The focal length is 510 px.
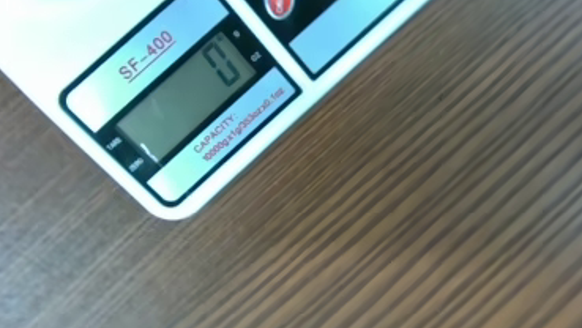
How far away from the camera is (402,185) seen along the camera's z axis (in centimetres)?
22.2

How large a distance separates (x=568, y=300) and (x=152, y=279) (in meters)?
0.19

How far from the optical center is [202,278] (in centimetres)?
21.7

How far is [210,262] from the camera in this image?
216 millimetres

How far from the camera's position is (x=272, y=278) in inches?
8.62

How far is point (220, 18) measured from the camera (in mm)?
190

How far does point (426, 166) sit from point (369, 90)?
4.2 centimetres

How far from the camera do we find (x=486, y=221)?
0.740ft

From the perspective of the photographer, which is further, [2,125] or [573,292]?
[573,292]

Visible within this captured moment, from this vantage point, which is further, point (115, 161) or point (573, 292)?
point (573, 292)

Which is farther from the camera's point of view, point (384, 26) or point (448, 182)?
point (448, 182)

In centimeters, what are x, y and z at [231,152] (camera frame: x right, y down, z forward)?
(-2.2, -0.4, 19.8)

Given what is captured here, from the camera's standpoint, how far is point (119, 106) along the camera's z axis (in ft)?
0.62

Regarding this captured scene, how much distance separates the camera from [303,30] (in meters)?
0.20

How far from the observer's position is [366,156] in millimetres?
219

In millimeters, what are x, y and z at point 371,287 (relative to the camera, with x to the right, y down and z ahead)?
(36, 55, 223)

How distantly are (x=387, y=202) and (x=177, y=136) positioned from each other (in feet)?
0.30

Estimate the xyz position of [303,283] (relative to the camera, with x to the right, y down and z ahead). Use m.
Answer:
(0.006, 0.052, 0.220)

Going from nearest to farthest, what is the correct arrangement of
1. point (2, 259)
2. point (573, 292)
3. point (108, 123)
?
point (108, 123) → point (2, 259) → point (573, 292)

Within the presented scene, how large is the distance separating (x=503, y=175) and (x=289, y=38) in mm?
114

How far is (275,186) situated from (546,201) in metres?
0.13

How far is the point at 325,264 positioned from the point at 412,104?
0.08 meters

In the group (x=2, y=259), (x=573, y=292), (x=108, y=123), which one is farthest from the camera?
(x=573, y=292)
